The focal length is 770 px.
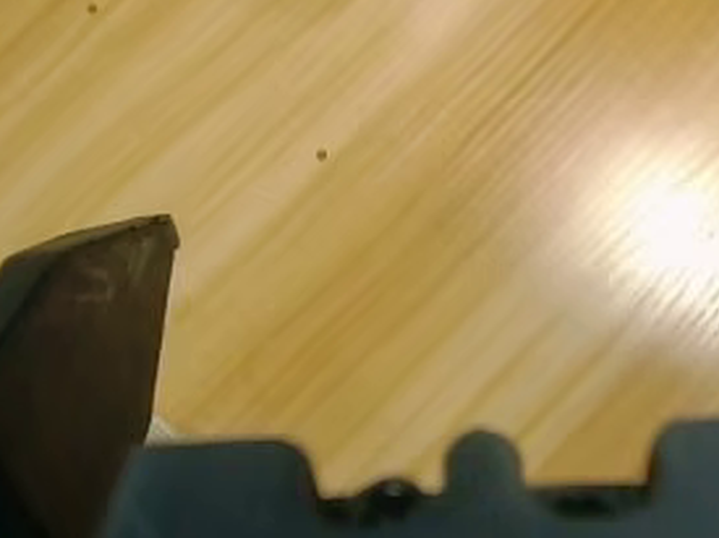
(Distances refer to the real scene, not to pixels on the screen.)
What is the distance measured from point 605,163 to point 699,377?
8.5 cm

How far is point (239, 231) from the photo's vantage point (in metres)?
0.28

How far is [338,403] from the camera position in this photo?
273 millimetres

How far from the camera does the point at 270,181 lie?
0.934 feet

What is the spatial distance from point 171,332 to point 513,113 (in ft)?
0.48

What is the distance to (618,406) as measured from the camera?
0.874 ft

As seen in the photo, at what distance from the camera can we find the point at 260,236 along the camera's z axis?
282 millimetres

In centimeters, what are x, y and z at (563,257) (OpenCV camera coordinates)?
(7.4, -0.4, 27.5)

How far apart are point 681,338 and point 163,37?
0.713 ft

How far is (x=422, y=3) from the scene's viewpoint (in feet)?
0.95

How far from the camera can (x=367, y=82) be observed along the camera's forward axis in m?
0.29

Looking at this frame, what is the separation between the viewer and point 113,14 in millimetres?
296

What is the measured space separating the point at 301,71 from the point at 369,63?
2.5 centimetres

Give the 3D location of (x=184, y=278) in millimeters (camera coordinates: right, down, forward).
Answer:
(-61, 3, 282)

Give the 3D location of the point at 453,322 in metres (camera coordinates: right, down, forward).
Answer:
(0.034, 0.019, 0.274)

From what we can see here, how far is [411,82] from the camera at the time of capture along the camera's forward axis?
0.940 ft

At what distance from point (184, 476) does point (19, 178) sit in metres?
0.26
